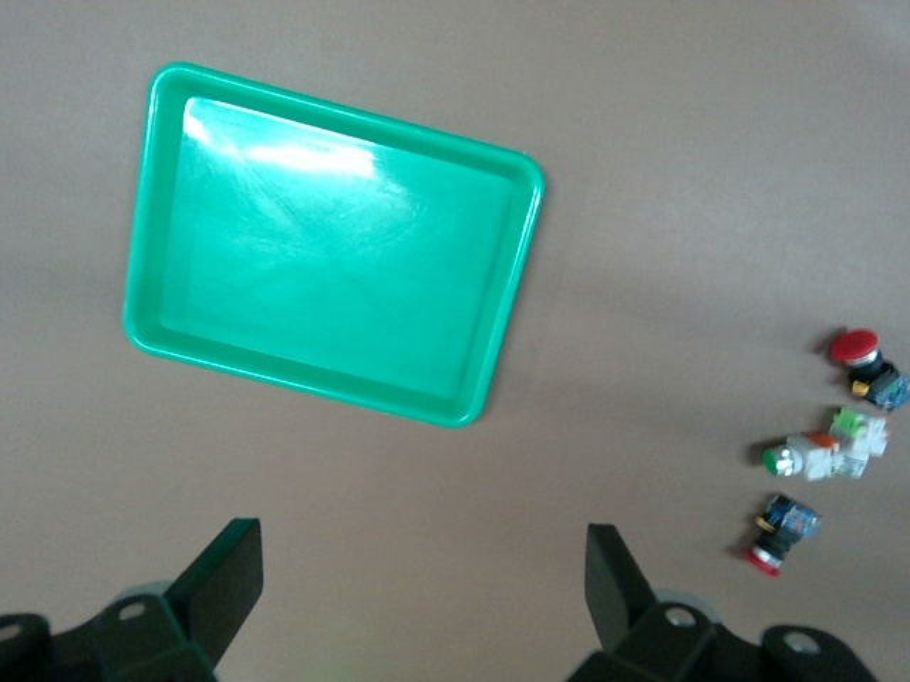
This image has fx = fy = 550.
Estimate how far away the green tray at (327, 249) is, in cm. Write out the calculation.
True span ≈ 33.5 cm
Opposite edges: (136, 200), (512, 299)
Span in the image = sqrt((512 - 136)^2 + (299 - 200)^2) = 389 px
Depth = focal length * true span / span in the image = 550 * 33.5 / 389 = 47.4 cm
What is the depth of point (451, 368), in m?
0.528
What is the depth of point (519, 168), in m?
0.463
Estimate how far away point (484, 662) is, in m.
0.615
